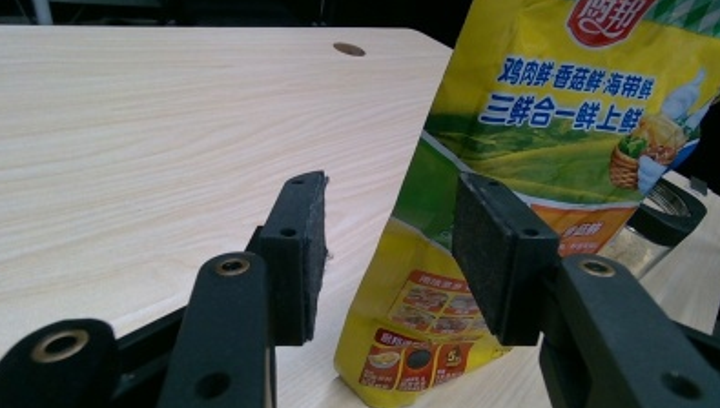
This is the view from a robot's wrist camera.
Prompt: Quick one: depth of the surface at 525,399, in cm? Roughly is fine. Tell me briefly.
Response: Roughly 22 cm from the viewpoint.

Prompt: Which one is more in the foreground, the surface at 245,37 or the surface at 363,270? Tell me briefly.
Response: The surface at 363,270, by the look of it.

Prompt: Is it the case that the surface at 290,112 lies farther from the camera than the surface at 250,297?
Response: Yes.

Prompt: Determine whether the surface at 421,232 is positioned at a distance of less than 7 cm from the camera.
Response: No.

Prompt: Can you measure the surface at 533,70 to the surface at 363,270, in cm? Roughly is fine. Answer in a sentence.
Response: They're about 18 cm apart.

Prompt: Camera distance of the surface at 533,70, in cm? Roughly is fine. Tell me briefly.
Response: Around 10 cm.

